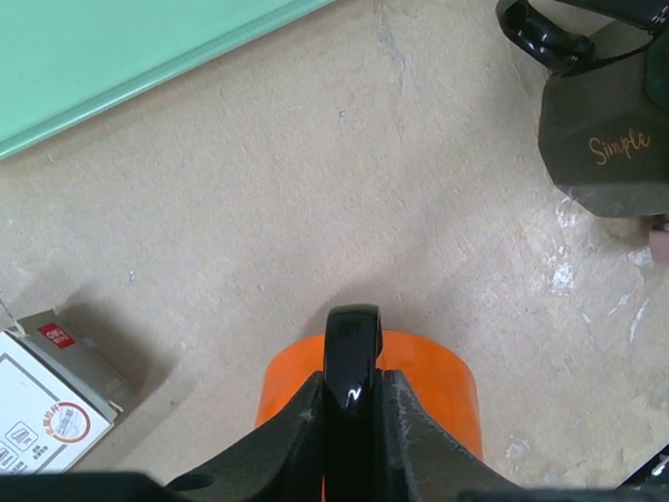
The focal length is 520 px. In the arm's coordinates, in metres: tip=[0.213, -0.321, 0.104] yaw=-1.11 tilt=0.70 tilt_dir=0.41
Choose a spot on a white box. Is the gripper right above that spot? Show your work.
White box: pixel (28, 409)
Going straight down, the gripper lands at: (361, 382)
Gap right in the image ≈ -0.131 m
Gap up in the image ≈ -0.025 m
Image right, in the arm's axes = (cos(yaw), sin(yaw)) = (cos(-1.11), sin(-1.11)) = (0.445, -0.896)
Image up, in the arm's axes = (-sin(yaw), cos(yaw)) = (0.896, 0.445)
Move = gap right · image right + gap up · image up = -0.131 · (0.445, -0.896) + (-0.025) · (0.896, 0.445) = (-0.081, 0.106) m
Target = tip + move = (0.213, -0.321) + (-0.081, 0.106) = (0.132, -0.215) m
Distance to move = √((-0.081)² + 0.106²) = 0.133 m
Lined up (within 0.02 m)? 0.133 ≥ 0.02, so no
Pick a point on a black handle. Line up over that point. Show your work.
Black handle: pixel (559, 48)
Going straight down, the gripper lands at: (361, 382)
Gap right in the image ≈ 0.078 m
Gap up in the image ≈ 0.114 m
Image right, in the arm's axes = (cos(yaw), sin(yaw)) = (cos(-1.11), sin(-1.11)) = (0.445, -0.896)
Image up, in the arm's axes = (-sin(yaw), cos(yaw)) = (0.896, 0.445)
Move = gap right · image right + gap up · image up = 0.078 · (0.445, -0.896) + 0.114 · (0.896, 0.445) = (0.137, -0.019) m
Target = tip + move = (0.213, -0.321) + (0.137, -0.019) = (0.350, -0.340) m
Distance to move = √(0.137² + (-0.019)²) = 0.138 m
Lined up before the move (within 0.02 m)? 0.138 ≥ 0.02, so no
